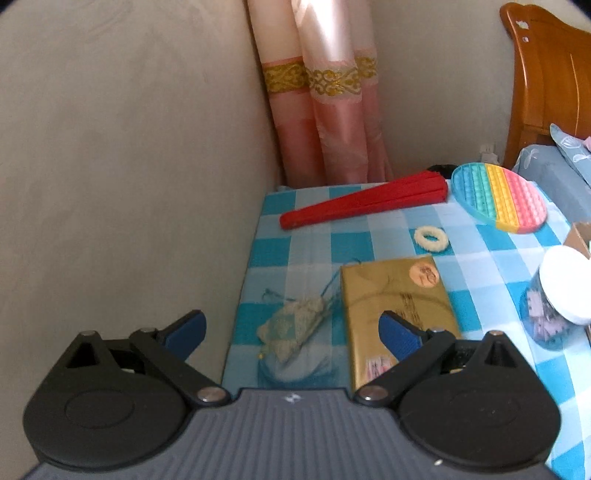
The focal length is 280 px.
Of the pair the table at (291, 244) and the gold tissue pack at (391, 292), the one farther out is the table.
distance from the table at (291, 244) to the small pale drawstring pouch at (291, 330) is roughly 5.9 inches
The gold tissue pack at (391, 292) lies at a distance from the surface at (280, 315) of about 4.6 inches.
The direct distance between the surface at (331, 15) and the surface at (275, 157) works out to 12.9 inches.
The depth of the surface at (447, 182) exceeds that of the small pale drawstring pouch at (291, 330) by 6.5 inches.
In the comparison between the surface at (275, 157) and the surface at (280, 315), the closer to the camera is the surface at (280, 315).
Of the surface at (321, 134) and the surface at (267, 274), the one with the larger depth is the surface at (321, 134).
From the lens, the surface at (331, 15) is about 12.5 inches away.
